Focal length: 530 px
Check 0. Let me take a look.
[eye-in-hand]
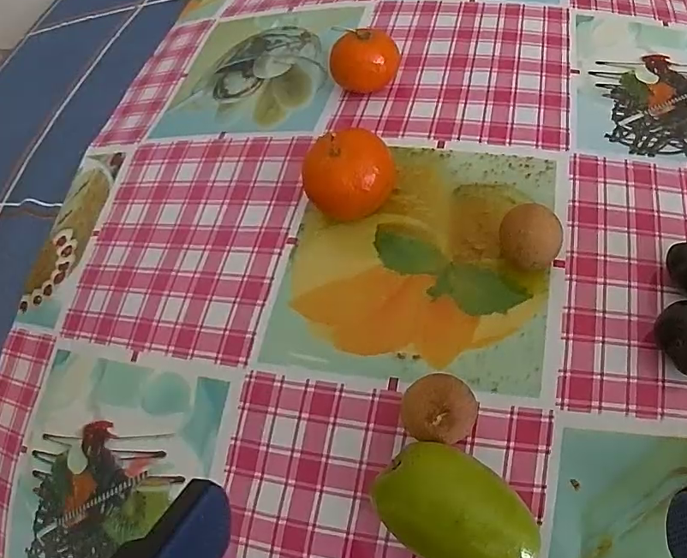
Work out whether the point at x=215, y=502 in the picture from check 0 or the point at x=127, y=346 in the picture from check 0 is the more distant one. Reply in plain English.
Between the point at x=215, y=502 in the picture from check 0 and the point at x=127, y=346 in the picture from check 0, the more distant from the lens is the point at x=127, y=346 in the picture from check 0.
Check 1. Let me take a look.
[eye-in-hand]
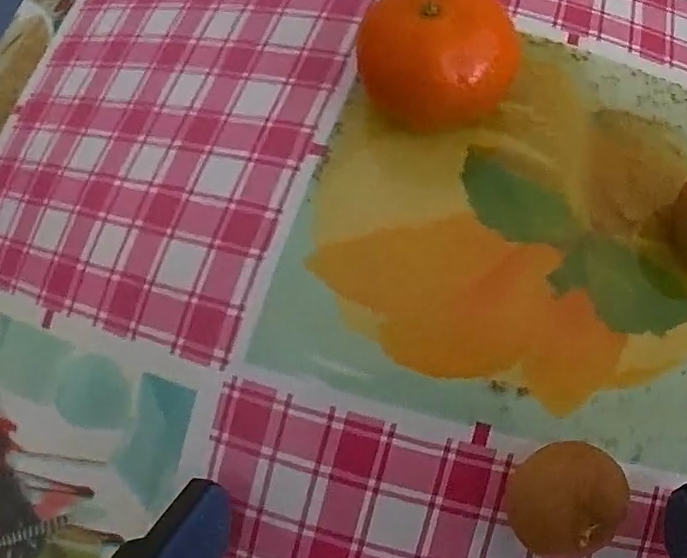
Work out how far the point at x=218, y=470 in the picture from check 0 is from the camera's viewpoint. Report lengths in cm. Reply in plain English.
The point at x=218, y=470 in the picture from check 0 lies at roughly 19.2 cm from the camera.
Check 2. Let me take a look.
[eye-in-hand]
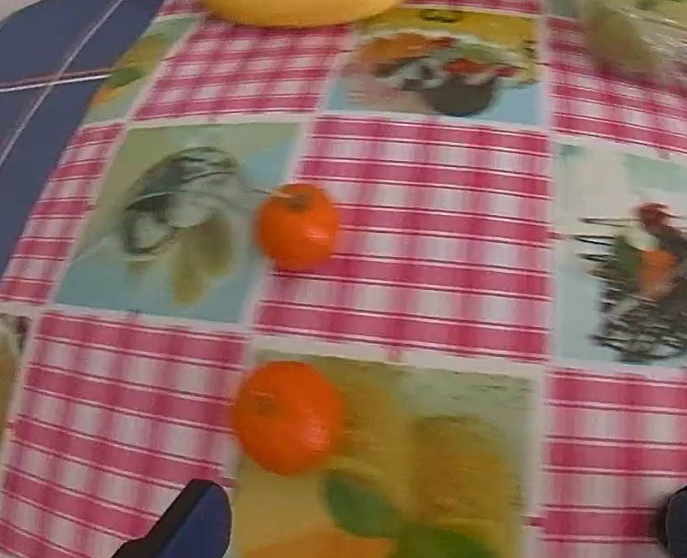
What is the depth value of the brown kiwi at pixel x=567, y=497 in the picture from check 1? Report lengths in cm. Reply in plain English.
The brown kiwi at pixel x=567, y=497 in the picture from check 1 sits 8.4 cm from the camera.
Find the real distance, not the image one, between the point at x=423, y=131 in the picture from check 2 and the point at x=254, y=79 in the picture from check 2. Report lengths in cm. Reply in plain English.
distance from the point at x=423, y=131 in the picture from check 2 to the point at x=254, y=79 in the picture from check 2 is roughly 11.1 cm
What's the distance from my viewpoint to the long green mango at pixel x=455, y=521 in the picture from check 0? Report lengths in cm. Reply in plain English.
The long green mango at pixel x=455, y=521 in the picture from check 0 lies at roughly 13.6 cm from the camera.
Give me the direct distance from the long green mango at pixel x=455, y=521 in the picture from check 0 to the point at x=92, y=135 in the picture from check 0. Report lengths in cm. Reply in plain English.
The straight-line distance between the long green mango at pixel x=455, y=521 in the picture from check 0 and the point at x=92, y=135 in the picture from check 0 is 32.2 cm.
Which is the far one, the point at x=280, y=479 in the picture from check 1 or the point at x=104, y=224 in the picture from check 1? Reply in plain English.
Of the point at x=280, y=479 in the picture from check 1 and the point at x=104, y=224 in the picture from check 1, the camera is farther from the point at x=104, y=224 in the picture from check 1.
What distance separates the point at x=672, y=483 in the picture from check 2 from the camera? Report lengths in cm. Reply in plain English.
Looking through the camera, the point at x=672, y=483 in the picture from check 2 is about 15.9 cm away.
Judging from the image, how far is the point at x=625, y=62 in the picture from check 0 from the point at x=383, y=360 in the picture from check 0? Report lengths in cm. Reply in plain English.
The distance from the point at x=625, y=62 in the picture from check 0 to the point at x=383, y=360 in the picture from check 0 is 21.0 cm.
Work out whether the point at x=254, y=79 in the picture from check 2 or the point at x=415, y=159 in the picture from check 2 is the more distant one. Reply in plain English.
Measured from the camera, the farther of the point at x=254, y=79 in the picture from check 2 and the point at x=415, y=159 in the picture from check 2 is the point at x=254, y=79 in the picture from check 2.
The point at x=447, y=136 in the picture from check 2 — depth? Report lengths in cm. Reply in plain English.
The distance from the camera to the point at x=447, y=136 in the picture from check 2 comes out to 25.0 cm.
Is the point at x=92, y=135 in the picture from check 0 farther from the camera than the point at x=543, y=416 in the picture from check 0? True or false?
True.
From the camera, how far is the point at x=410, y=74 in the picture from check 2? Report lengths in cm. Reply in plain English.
The distance between the lens and the point at x=410, y=74 in the picture from check 2 is 27.5 cm.
